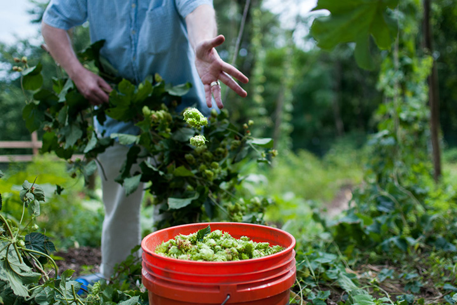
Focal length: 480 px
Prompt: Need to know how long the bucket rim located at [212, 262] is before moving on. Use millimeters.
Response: Approximately 305 mm.

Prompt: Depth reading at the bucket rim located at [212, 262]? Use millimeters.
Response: Roughly 900 mm.

